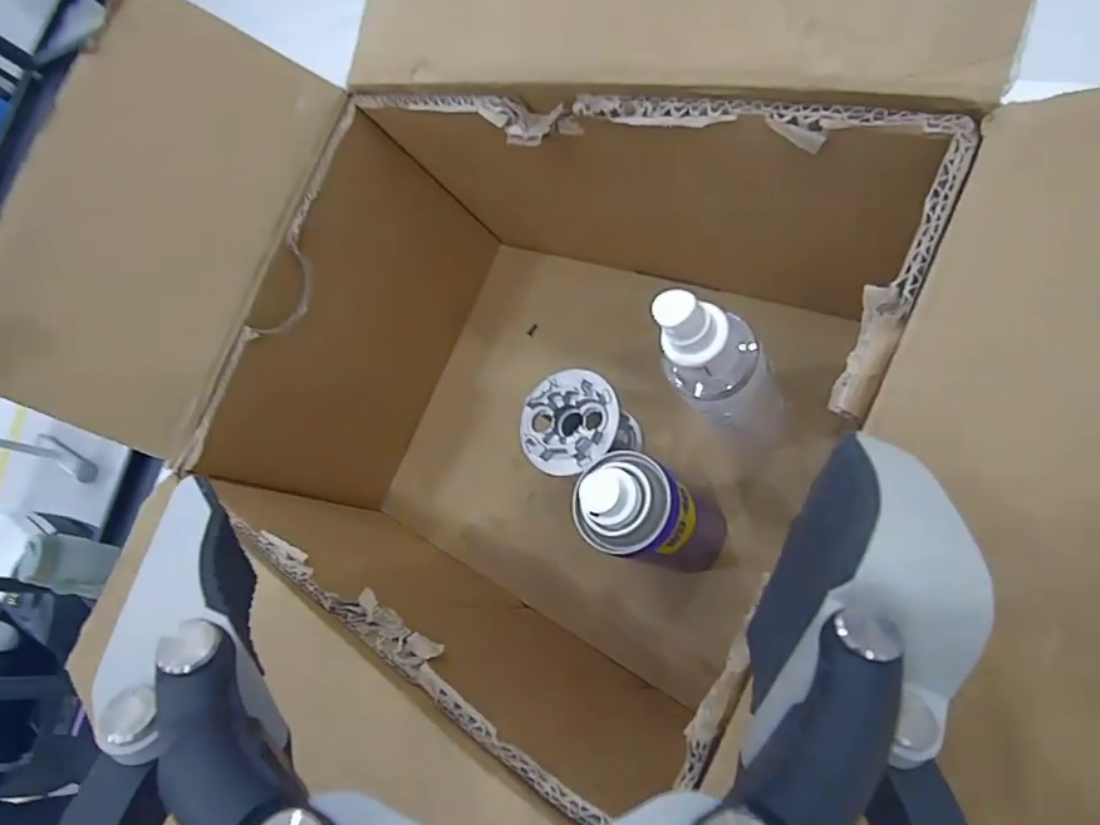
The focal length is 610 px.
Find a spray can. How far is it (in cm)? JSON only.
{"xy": [634, 511], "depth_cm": 23.9}
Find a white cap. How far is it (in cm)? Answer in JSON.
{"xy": [676, 313], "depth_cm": 21.1}
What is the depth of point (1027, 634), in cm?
12.0
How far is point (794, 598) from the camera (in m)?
0.09
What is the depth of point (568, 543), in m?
0.36
